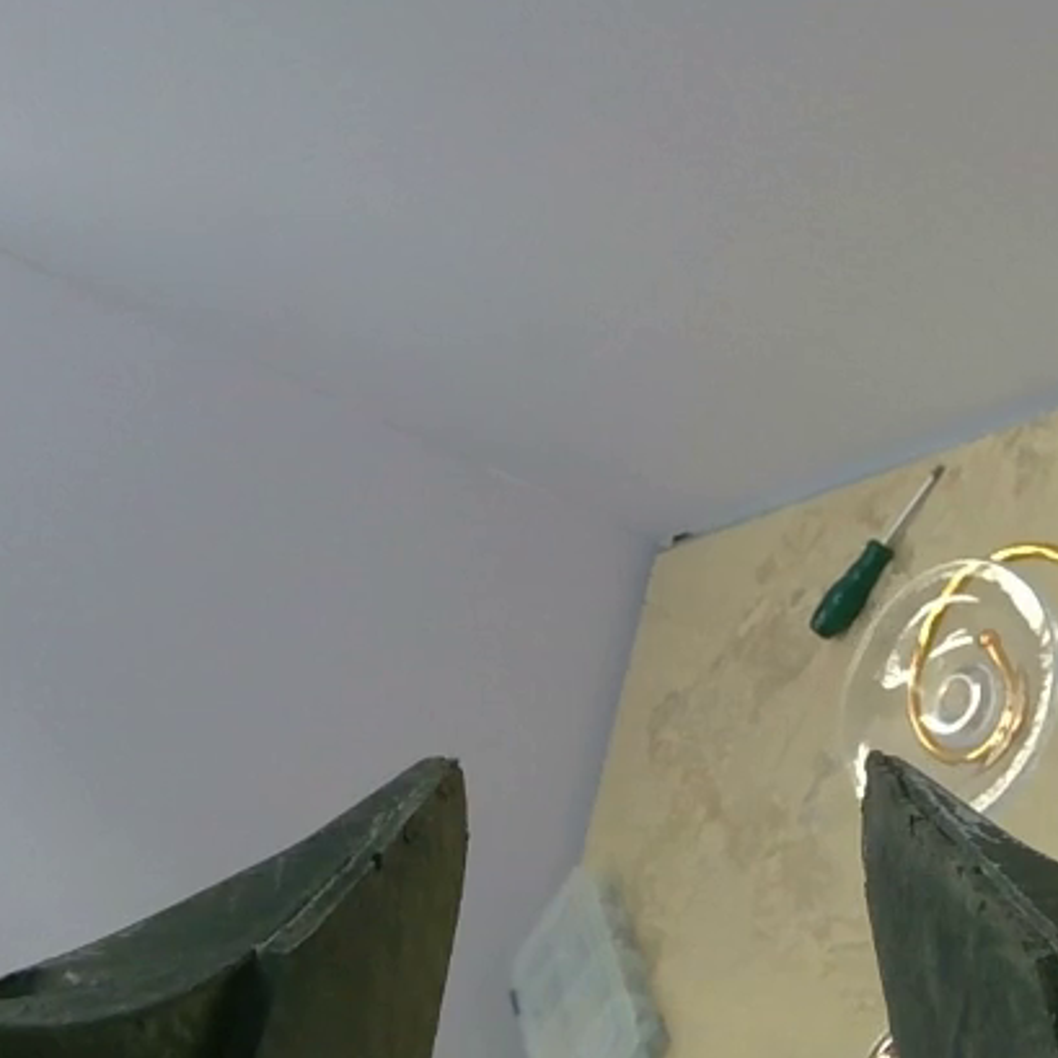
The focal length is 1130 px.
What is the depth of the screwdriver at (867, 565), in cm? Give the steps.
True size: about 15.6 cm
Opposite edges: (822, 634), (934, 466)
Size in pixels = sqrt((934 - 822)^2 + (634 - 466)^2) = 202 px
Depth = focal length * true size / size in pixels = 1130 * 15.6 / 202 = 87.3 cm
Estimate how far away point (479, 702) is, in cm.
110.6
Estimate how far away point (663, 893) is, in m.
0.970
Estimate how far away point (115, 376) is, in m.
0.974
